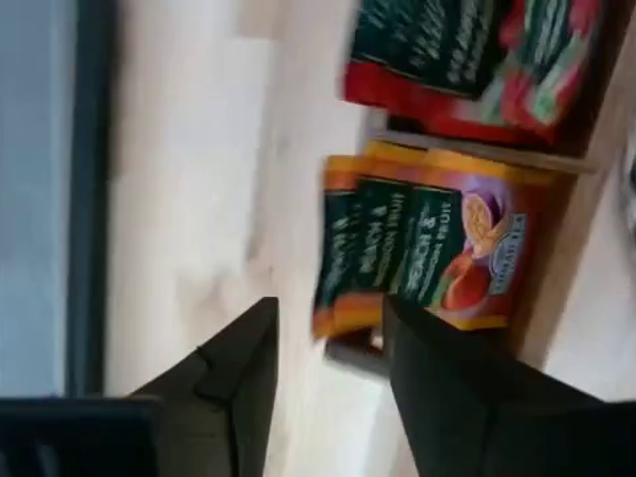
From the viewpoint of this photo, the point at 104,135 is 24 centimeters away.
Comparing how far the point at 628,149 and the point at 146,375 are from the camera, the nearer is the point at 628,149.
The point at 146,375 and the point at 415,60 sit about 25 centimeters from each other.
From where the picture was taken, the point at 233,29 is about 21 centimeters away.
